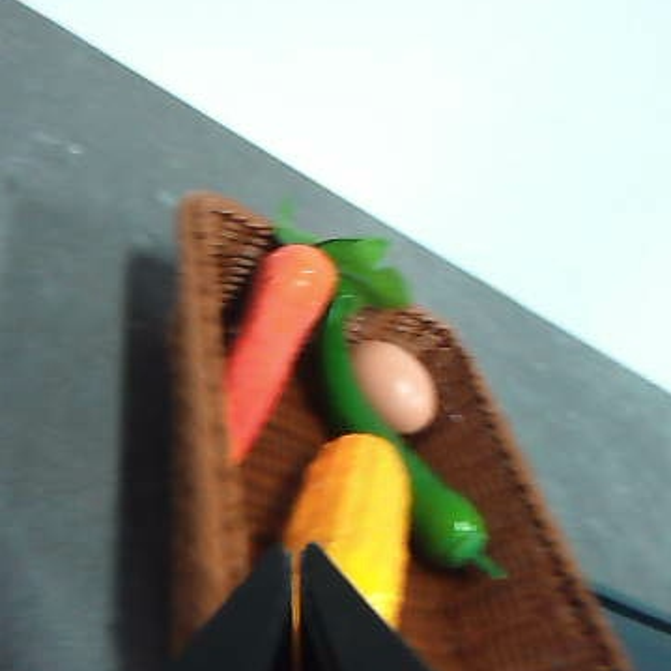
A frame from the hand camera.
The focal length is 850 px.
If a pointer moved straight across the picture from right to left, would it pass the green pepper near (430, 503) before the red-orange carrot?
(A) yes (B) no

A

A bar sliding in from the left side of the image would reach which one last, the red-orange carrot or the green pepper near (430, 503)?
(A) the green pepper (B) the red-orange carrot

A

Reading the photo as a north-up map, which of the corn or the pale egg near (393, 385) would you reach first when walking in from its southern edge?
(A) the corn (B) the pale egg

A

